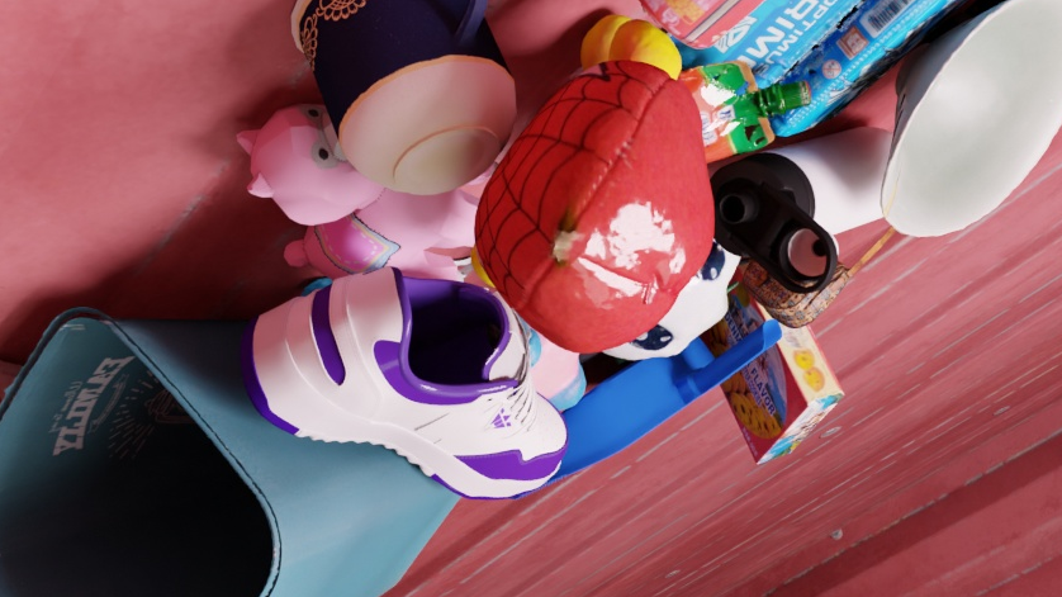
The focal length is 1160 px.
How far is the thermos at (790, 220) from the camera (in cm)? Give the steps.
Edges: (715, 211), (882, 211)
True size across the view ~ 11.1 cm
Size in the image = 882 - 715 = 167 px
Distance from the camera = focal length * true size / size in the image = 1160 * 11.1 / 167 = 77.1 cm
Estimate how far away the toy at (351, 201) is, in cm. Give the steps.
Edges: (237, 139), (476, 213)
True size across the view ~ 13.3 cm
Size in the image = sqrt((476 - 237)**2 + (213 - 139)**2) = 250 px
Distance from the camera = focal length * true size / size in the image = 1160 * 13.3 / 250 = 61.7 cm
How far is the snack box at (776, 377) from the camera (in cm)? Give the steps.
Edges: (731, 285), (804, 439)
True size across the view ~ 15.2 cm
Size in the image = sqrt((804 - 731)**2 + (439 - 285)**2) = 170 px
Distance from the camera = focal length * true size / size in the image = 1160 * 15.2 / 170 = 103.7 cm
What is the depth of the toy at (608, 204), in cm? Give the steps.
Edges: (680, 60), (510, 307)
True size across the view ~ 14.1 cm
Size in the image = sqrt((680 - 510)**2 + (307 - 60)**2) = 300 px
Distance from the camera = focal length * true size / size in the image = 1160 * 14.1 / 300 = 54.5 cm
